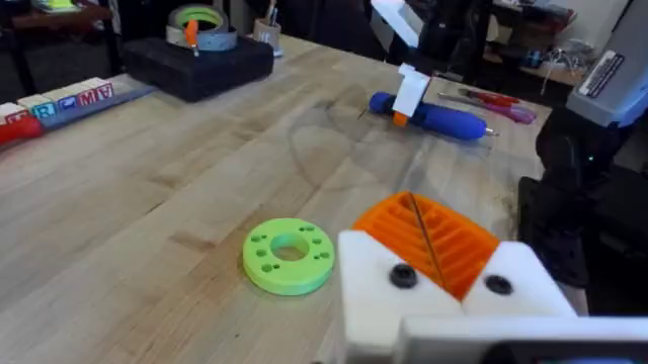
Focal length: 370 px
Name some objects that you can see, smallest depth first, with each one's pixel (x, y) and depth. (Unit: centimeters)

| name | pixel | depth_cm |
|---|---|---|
| green plastic disc | [281, 256] | 37.0 |
| black case | [174, 70] | 59.1 |
| tape roll | [221, 37] | 65.9 |
| red pliers | [497, 100] | 78.8 |
| pen cup | [262, 31] | 82.0 |

